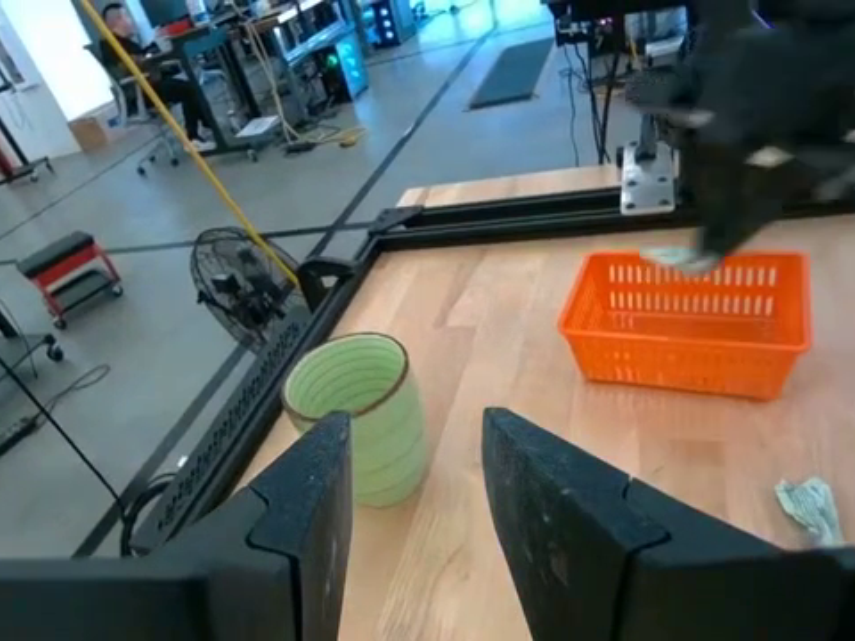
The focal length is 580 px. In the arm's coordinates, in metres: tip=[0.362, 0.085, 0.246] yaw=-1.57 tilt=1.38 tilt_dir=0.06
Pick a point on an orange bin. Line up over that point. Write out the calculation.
Orange bin: at (690, 321)
Spot straight below the gripper: below the image
Offset right in the image ≈ 0.200 m
Offset up in the image ≈ 0.318 m
Image right, in the arm's axes = (cos(yaw), sin(yaw)) = (cos(-1.57), sin(-1.57)) = (0.001, -1.000)
Image up, in the arm's axes = (-sin(yaw), cos(yaw)) = (1.000, 0.001)
Move = offset right × image right + offset up × image up = 0.200 × (0.001, -1.000) + 0.318 × (1.000, 0.001) = (0.318, -0.200) m
Target = tip + move = (0.362, 0.085) + (0.318, -0.200) = (0.680, -0.115) m
Length of the move = √(0.318² + (-0.200)²) = 0.376 m
Lined up before the move (within 0.02 m)? 0.376 ≥ 0.02, so no
